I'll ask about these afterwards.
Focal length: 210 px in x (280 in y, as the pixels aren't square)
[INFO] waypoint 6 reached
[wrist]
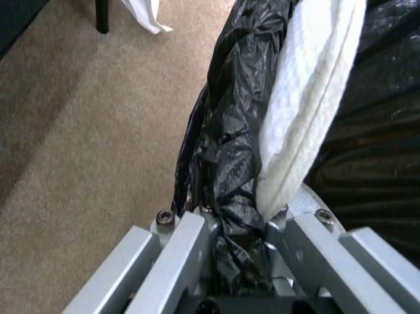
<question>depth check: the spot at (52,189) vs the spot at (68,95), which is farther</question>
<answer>the spot at (68,95)</answer>
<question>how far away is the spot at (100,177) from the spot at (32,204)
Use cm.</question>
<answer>10.1 centimeters</answer>
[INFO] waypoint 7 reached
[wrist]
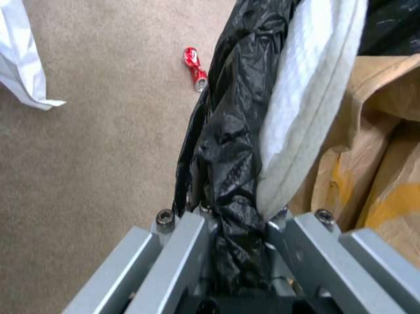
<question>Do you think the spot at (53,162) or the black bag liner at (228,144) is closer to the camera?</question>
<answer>the black bag liner at (228,144)</answer>
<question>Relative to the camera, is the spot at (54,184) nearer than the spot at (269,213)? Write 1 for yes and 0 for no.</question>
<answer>0</answer>
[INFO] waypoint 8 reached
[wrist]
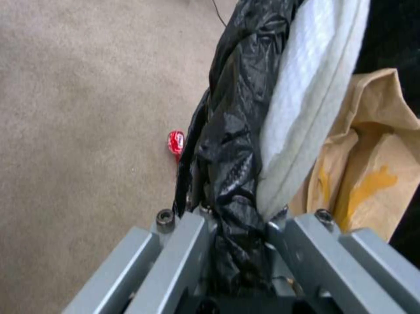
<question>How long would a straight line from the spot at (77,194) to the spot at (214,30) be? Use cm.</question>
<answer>112.1 centimeters</answer>
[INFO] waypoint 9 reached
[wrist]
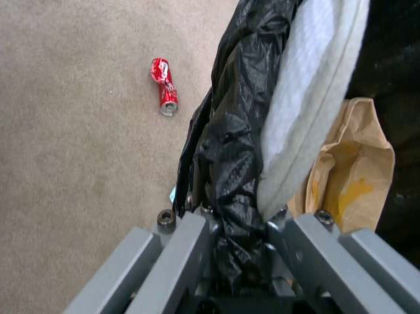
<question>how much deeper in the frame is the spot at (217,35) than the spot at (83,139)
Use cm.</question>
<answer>45.6 centimeters</answer>
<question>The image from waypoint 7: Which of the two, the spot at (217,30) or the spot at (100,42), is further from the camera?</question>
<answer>the spot at (217,30)</answer>
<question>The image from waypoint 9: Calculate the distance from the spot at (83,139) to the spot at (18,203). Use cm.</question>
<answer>15.5 centimeters</answer>
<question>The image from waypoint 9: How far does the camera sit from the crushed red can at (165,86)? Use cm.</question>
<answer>63.8 centimeters</answer>
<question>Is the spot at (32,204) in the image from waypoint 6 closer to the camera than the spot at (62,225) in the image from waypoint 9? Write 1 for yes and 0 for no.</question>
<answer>1</answer>
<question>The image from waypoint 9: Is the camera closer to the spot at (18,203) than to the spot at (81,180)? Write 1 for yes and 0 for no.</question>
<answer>1</answer>
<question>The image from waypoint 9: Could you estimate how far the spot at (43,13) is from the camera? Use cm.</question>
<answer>54.9 centimeters</answer>
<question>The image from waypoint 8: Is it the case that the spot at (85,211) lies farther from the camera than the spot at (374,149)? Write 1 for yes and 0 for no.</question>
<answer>1</answer>
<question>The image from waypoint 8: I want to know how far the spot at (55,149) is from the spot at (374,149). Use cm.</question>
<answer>64.6 centimeters</answer>
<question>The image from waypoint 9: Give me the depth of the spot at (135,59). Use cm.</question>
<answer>66.1 centimeters</answer>
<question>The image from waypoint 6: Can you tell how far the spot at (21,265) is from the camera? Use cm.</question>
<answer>31.3 centimeters</answer>
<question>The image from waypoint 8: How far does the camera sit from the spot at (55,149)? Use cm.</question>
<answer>54.4 centimeters</answer>
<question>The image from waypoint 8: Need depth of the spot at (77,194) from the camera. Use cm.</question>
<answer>51.9 centimeters</answer>
